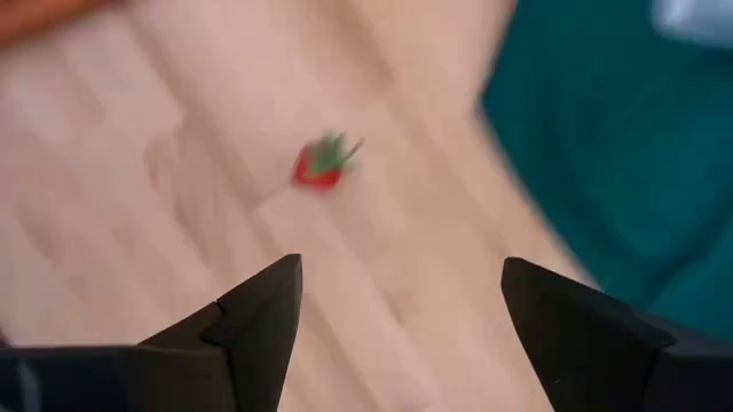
Can you confirm the jaws are lined up with the strawberry to within 2 centimetres? Reply YES or NO. Answer: NO
